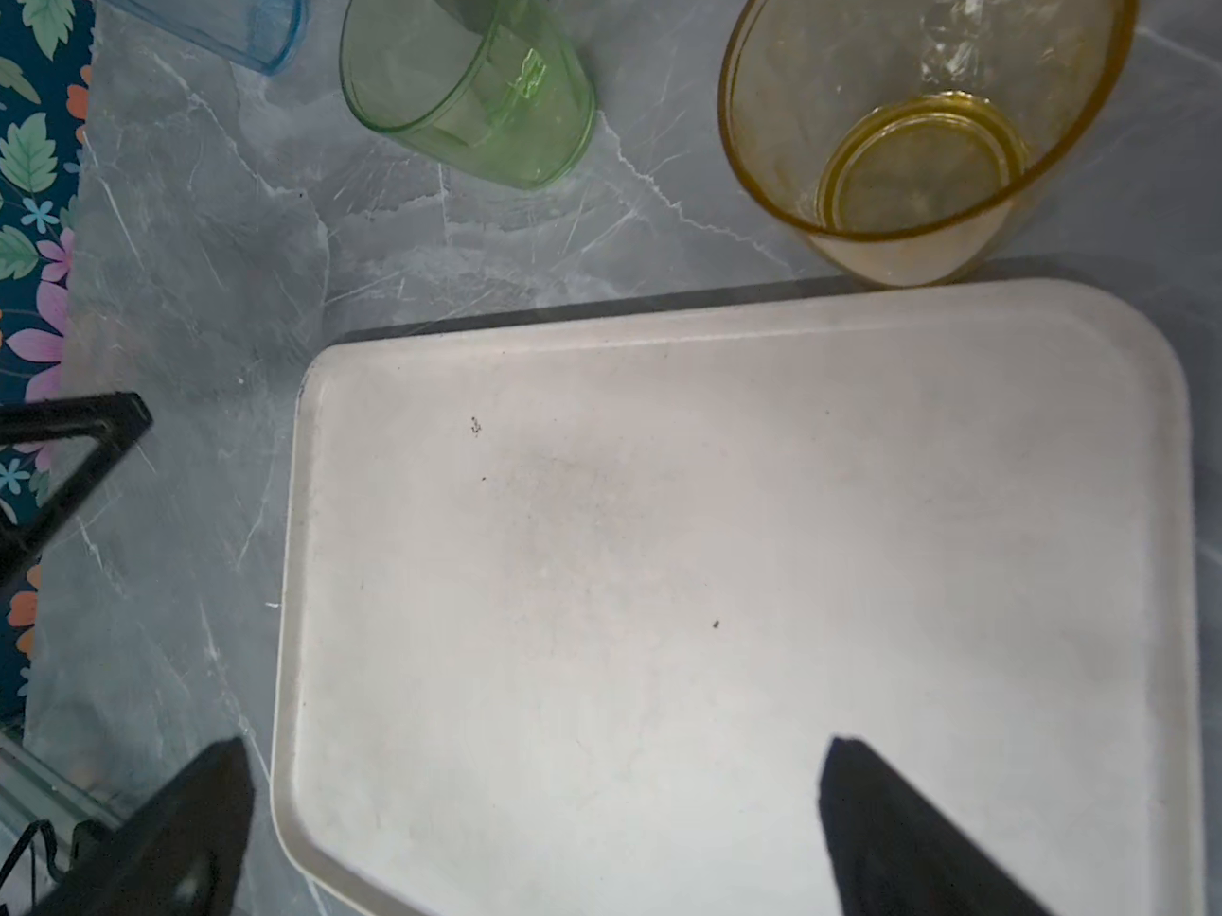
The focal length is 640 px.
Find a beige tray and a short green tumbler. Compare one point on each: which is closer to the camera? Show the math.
Beige tray: at (663, 544), depth ≈ 25.9 cm
Short green tumbler: at (486, 95), depth ≈ 23.2 cm
Depths: 23.2 < 25.9
Answer: short green tumbler
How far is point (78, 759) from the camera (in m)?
0.523
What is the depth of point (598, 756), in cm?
26.7
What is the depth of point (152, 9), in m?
0.377
